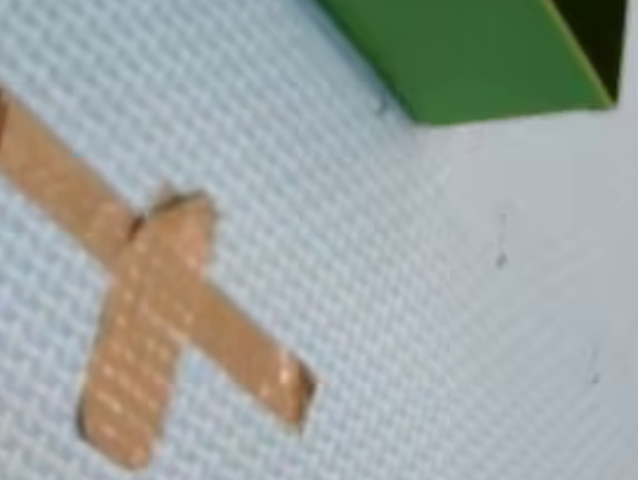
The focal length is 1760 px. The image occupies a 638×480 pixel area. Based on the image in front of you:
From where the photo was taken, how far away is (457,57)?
1.342 feet

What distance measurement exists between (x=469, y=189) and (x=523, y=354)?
52 millimetres

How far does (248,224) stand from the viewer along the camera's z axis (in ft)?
1.23

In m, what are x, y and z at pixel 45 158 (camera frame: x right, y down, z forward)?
(-0.050, -0.015, 0.320)

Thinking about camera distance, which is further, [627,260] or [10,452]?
[627,260]

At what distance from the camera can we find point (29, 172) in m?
0.32

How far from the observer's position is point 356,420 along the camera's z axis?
404mm

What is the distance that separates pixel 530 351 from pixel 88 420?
18.9 centimetres

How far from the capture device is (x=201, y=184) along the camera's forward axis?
0.36 meters

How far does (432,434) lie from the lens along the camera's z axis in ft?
1.42

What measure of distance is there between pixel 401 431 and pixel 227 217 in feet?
0.28

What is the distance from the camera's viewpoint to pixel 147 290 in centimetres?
34.3

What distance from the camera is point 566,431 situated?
499mm

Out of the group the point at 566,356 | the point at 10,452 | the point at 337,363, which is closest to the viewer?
the point at 10,452

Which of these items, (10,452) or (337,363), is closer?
(10,452)

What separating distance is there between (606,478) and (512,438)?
0.218 feet

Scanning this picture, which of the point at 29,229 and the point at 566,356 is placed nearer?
the point at 29,229

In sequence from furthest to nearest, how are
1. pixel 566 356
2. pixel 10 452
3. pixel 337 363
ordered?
1. pixel 566 356
2. pixel 337 363
3. pixel 10 452

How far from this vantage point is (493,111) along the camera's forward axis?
0.42 metres

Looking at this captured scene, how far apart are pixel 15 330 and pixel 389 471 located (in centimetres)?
13.2

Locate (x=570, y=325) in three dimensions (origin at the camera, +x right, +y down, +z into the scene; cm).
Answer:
(7.4, 2.5, 50.9)

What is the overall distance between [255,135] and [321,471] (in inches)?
3.04

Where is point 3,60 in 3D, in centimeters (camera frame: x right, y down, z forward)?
(-5.7, -3.3, 31.3)
